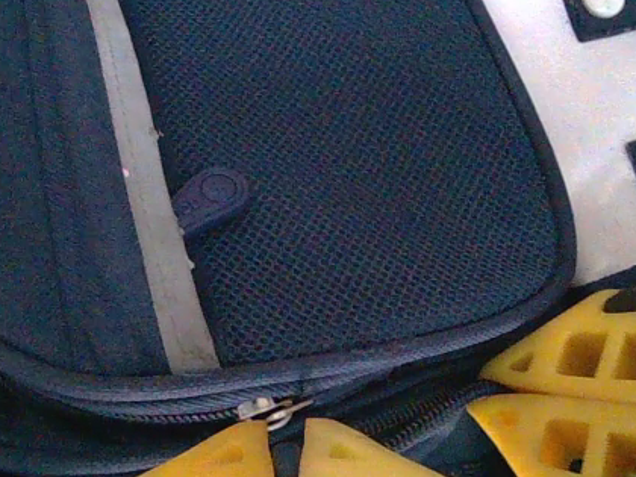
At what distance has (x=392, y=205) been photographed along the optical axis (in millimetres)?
146

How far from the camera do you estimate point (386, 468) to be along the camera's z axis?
0.08 m

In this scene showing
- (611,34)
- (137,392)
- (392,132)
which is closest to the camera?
(137,392)

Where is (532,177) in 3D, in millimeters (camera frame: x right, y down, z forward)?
(56, -16, 158)

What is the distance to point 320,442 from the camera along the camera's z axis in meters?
0.08

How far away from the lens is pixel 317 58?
0.522 ft

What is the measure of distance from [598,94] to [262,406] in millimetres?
138

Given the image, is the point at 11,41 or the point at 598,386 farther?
the point at 11,41

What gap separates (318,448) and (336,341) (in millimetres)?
44

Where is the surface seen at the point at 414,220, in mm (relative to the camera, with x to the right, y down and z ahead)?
(23, -4, 145)

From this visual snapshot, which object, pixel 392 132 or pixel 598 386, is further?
pixel 392 132

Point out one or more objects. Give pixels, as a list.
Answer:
- zip slider (274,409)

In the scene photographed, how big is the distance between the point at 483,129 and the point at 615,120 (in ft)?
0.15

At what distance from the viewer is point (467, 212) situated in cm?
14.9

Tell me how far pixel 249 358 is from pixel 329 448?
0.04 meters

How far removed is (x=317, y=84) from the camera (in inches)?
6.15

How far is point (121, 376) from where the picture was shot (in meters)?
0.11

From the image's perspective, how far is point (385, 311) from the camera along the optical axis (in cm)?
13.1
